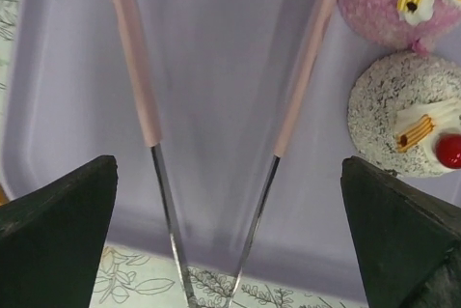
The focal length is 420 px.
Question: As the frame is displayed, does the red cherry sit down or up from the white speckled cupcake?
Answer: down

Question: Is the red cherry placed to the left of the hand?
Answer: no

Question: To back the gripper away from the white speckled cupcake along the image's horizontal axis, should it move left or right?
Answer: left

